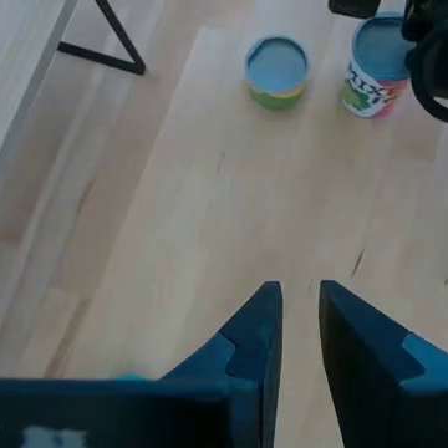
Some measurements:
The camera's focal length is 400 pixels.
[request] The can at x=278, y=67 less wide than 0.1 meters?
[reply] Yes
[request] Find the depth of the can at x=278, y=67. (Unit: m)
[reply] 0.408 meters
